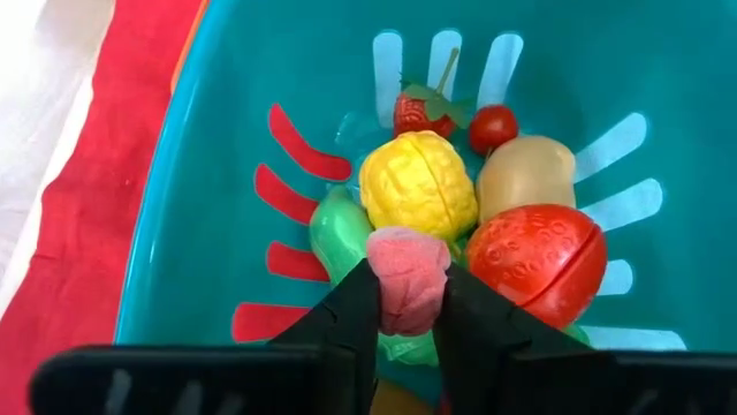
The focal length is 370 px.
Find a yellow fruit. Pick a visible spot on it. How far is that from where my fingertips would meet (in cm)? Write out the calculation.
Where the fingertips would meet: pixel (406, 277), depth ~ 11.0 cm
Yellow fruit: pixel (418, 196), depth ~ 14.6 cm
Ahead = object depth - fingertip depth = 14.6 - 11.0 = 3.6 cm
Right of the fingertips ~ 0.8 cm
Down from the fingertips ~ -2.5 cm
Distance = sqrt(ahead**2 + right**2 + down**2) = sqrt(3.6**2 + 0.8**2 + (-2.5)**2) = 4.5 cm
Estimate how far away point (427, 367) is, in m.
0.153
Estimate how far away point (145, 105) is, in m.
0.216
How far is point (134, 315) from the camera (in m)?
0.085
